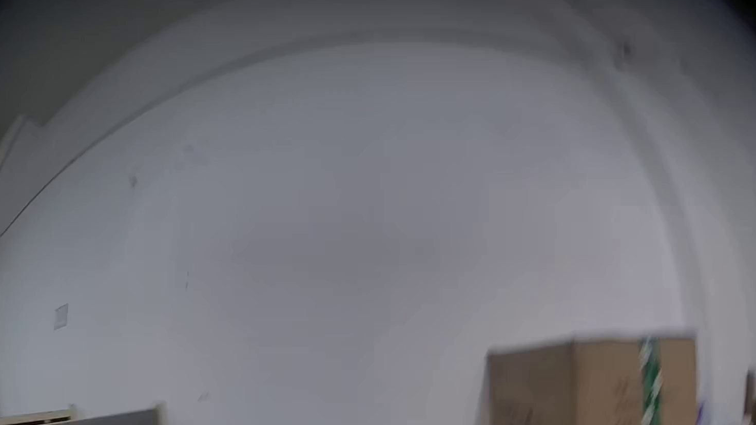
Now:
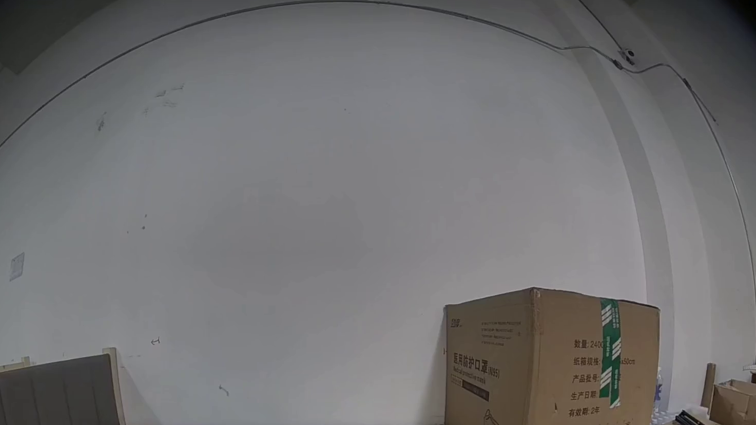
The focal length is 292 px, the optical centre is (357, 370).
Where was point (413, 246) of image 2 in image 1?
[451, 295]
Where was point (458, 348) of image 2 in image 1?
[502, 395]
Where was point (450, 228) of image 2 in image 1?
[485, 273]
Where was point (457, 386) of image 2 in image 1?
out of view
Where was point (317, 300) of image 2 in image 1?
[361, 356]
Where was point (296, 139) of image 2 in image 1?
[327, 195]
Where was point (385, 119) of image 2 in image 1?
[411, 167]
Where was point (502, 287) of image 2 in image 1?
[540, 328]
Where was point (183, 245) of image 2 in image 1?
[225, 303]
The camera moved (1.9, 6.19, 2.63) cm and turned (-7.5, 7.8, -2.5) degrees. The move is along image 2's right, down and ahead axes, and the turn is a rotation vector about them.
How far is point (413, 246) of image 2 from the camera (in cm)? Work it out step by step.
In image 1: (451, 295)
Lens distortion: too large to triangulate
Depth ≈ 109.3 cm
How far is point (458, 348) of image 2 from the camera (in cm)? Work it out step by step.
In image 1: (502, 395)
Lens distortion: too large to triangulate
Depth ≈ 102.7 cm
